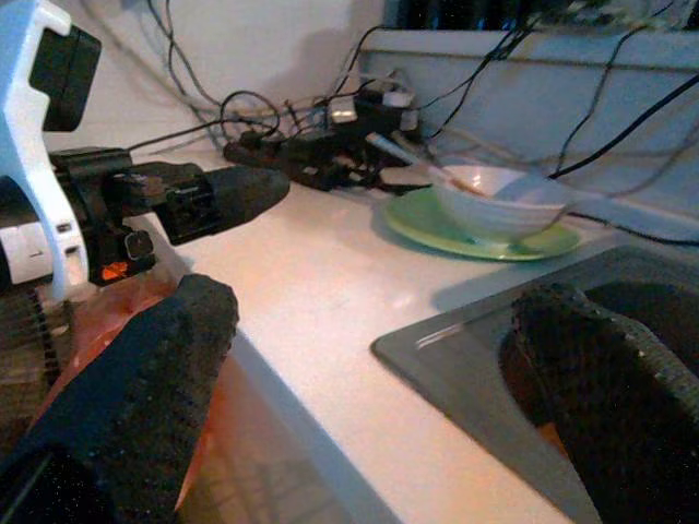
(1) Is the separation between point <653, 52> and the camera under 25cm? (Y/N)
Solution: N.
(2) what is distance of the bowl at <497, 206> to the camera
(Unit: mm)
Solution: ~430mm.
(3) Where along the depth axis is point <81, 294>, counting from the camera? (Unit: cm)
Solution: ~18.4cm.
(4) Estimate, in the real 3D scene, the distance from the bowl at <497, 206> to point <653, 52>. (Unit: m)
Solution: ~0.281m.
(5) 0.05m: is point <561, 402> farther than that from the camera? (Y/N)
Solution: Y.
